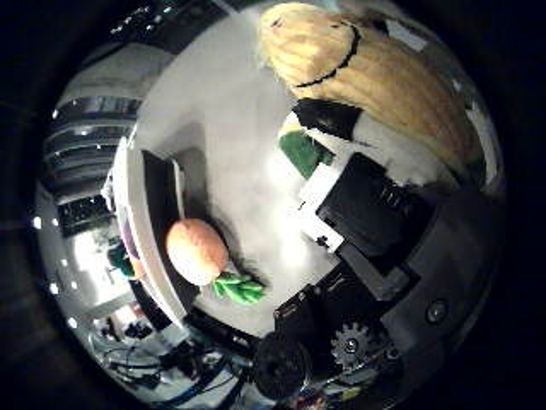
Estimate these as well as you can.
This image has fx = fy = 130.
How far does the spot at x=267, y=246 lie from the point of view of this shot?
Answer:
Maybe 0.177 meters.
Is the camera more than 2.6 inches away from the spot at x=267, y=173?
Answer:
Yes.
